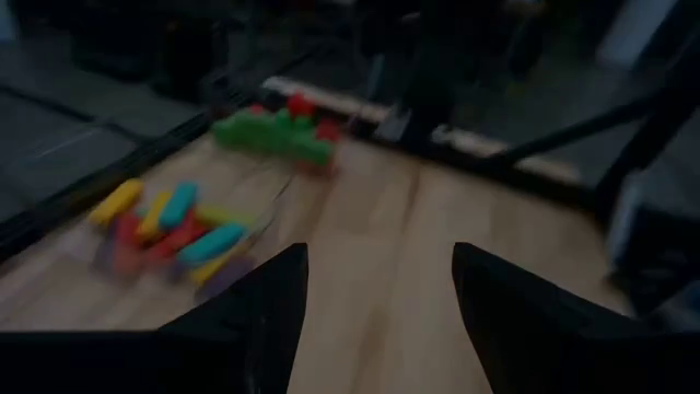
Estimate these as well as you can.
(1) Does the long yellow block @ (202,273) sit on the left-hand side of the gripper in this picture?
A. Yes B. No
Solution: A. Yes
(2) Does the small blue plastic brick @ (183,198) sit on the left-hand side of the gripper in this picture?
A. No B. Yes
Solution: B. Yes
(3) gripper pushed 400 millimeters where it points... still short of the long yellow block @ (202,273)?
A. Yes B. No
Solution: B. No
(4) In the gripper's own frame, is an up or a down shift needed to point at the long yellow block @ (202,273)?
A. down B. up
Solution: A. down
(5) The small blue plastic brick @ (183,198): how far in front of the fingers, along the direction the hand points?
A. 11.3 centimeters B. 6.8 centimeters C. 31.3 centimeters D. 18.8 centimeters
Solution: C. 31.3 centimeters
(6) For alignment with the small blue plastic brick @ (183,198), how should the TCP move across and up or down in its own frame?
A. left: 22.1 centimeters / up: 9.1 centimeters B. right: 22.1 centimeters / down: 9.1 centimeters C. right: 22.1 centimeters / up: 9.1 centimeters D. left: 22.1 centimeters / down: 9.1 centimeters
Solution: D. left: 22.1 centimeters / down: 9.1 centimeters
